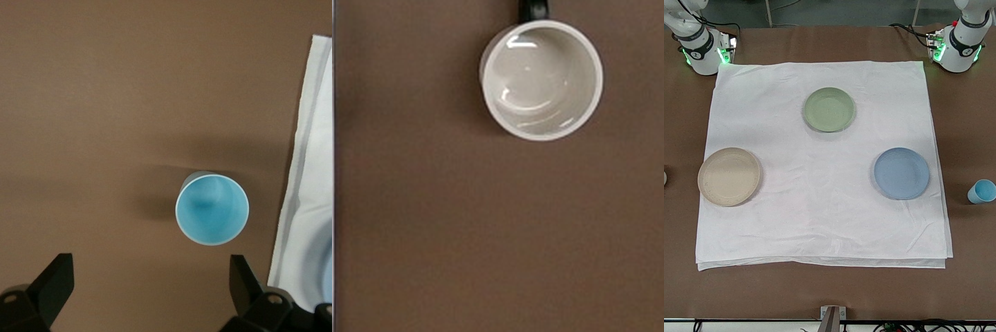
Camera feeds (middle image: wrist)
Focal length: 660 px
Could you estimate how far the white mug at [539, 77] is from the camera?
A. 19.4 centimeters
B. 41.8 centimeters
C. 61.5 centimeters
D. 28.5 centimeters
C.
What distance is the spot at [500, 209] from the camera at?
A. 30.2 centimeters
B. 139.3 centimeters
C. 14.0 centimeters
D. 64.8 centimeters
D.
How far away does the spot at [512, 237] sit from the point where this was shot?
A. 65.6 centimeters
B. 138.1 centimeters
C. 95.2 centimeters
A.
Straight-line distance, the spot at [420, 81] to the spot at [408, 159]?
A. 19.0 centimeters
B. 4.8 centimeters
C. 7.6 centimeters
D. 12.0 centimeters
C.
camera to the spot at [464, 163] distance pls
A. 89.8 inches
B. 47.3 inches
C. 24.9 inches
C.
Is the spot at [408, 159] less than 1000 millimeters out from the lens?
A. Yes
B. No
A.
